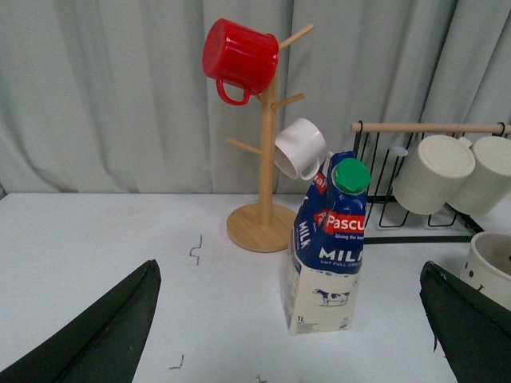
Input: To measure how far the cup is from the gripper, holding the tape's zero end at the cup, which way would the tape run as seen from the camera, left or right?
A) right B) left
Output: B
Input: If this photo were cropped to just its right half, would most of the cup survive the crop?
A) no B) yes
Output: B
